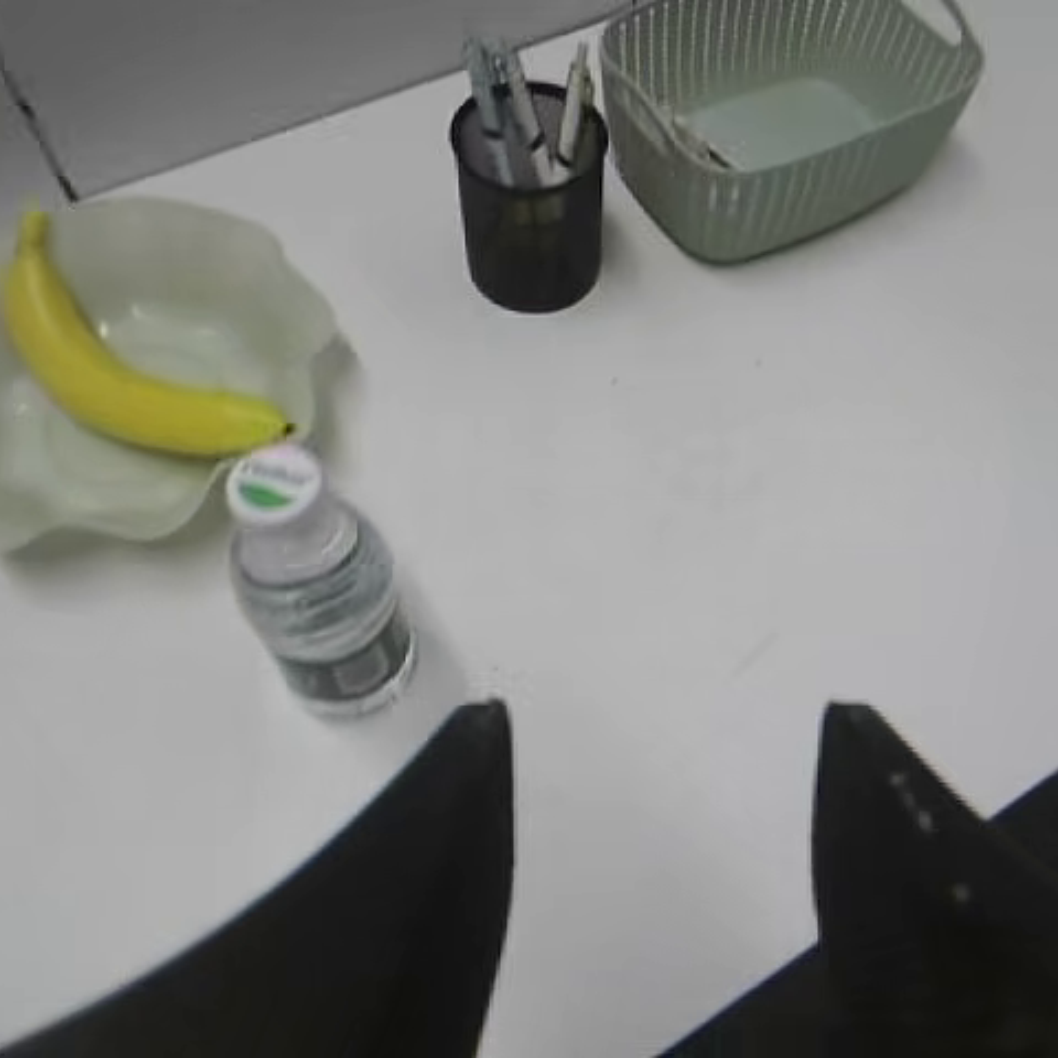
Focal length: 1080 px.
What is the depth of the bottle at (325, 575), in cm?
39.4
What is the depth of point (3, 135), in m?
0.591
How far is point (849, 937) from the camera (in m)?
0.104
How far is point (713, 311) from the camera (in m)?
0.634
